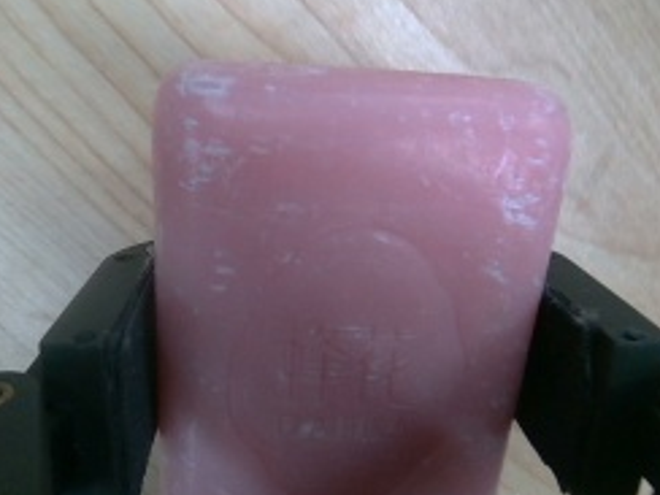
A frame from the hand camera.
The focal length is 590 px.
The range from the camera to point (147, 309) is 8 cm.
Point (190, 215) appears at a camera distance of 7 cm.
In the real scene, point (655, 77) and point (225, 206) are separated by 9 cm, point to point.
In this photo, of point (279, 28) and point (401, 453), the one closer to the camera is point (401, 453).
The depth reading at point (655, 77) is 12 cm.
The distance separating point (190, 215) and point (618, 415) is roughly 6 cm.
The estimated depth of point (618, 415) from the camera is 7 cm.
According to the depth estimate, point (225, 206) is 7 cm from the camera.
